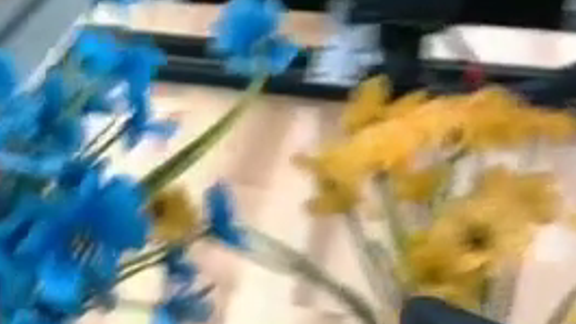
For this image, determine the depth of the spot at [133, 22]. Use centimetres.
Approximately 89.1 cm.

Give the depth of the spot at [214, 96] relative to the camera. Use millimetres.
I'd estimate 782 mm.

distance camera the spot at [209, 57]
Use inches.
32.4 in from the camera.

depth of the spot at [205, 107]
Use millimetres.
767 mm, roughly.

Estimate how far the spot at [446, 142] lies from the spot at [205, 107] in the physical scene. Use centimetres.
I'd say 46.9 cm.

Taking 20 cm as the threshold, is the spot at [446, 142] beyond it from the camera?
Yes.

